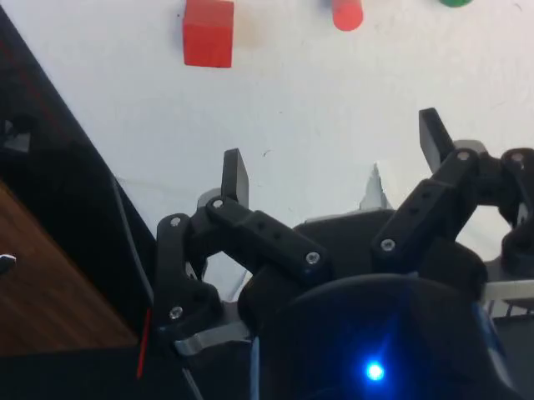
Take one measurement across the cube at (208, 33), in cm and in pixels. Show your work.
Physical size ≈ 4.9 cm
Edges: (183, 33), (232, 33)
Apparent size = 232 - 183 = 49 px
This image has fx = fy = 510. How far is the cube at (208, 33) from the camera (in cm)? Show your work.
Depth = focal length · physical size / apparent size = 510 · 4.9 / 49 = 51.0 cm
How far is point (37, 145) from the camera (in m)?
1.68
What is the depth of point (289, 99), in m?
0.63
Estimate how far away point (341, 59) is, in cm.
58.9
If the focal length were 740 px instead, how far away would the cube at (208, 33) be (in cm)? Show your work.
Depth = focal length · physical size / apparent size = 740 · 4.9 / 49 = 74.0 cm
